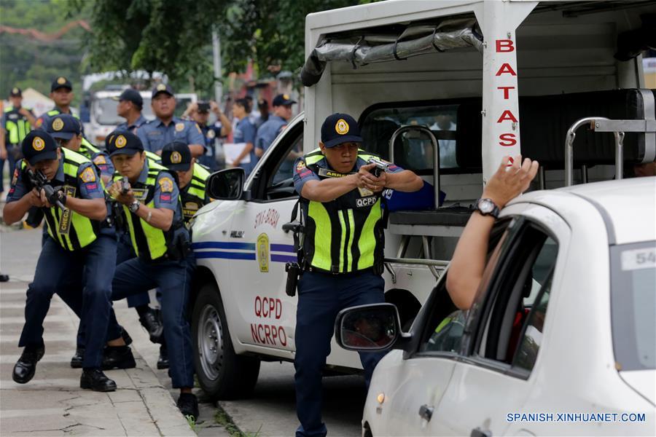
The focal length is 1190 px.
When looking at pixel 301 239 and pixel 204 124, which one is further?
pixel 204 124

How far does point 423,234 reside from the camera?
20.5 ft

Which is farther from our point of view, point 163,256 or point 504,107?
point 163,256

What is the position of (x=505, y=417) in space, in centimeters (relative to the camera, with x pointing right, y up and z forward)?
(41, -47, 278)

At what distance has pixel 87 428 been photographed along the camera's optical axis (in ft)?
22.3

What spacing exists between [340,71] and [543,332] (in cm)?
453

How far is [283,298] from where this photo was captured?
23.8 ft

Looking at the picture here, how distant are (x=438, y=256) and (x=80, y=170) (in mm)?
2768

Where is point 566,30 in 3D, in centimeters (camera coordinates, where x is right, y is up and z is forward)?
(151, 120, 756)

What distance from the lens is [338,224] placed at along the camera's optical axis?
623 cm

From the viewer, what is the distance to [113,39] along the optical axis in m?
16.2

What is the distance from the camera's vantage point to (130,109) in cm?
1151

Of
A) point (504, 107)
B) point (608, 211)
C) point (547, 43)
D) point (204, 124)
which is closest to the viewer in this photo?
point (608, 211)

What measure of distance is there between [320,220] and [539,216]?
3254mm

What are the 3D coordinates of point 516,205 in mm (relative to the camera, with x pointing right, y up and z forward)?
(532, 38, 3363)

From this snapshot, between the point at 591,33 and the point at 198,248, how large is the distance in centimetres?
302

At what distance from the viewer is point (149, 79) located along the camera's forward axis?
17844 millimetres

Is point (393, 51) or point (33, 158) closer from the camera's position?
point (393, 51)

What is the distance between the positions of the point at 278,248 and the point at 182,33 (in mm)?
8621

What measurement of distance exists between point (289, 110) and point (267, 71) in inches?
32.1

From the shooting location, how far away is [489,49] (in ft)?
18.0

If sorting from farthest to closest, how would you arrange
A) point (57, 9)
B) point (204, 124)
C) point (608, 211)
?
point (57, 9)
point (204, 124)
point (608, 211)

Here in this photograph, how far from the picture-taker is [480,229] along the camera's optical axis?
347cm
